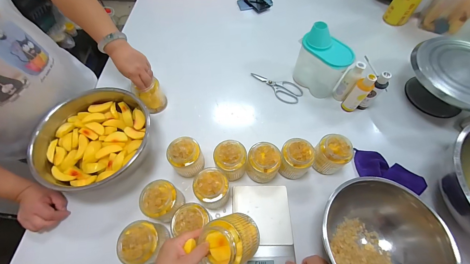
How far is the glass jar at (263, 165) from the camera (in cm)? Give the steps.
Edge pixels: (263, 141), (263, 183)
Real size ≈ 11.1 cm
Size in the image = 183 - 141 = 42 px
Focal length ≈ 210 px
Depth = focal length · real size / size in the image = 210 · 11.1 / 42 = 55.5 cm
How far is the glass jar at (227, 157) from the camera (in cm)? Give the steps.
Edge pixels: (229, 139), (229, 181)
Real size ≈ 11.2 cm
Size in the image = 181 - 139 = 42 px
Depth = focal length · real size / size in the image = 210 · 11.2 / 42 = 56.0 cm
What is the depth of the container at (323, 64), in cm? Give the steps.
Edge pixels: (328, 28), (293, 79)
Real size ≈ 20.5 cm
Size in the image = √((328 - 293)² + (79 - 28)²) = 62 px
Depth = focal length · real size / size in the image = 210 · 20.5 / 62 = 69.4 cm
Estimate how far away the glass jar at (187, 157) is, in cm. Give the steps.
Edge pixels: (185, 136), (185, 177)
Real size ≈ 11.1 cm
Size in the image = 177 - 136 = 41 px
Depth = focal length · real size / size in the image = 210 · 11.1 / 41 = 56.9 cm
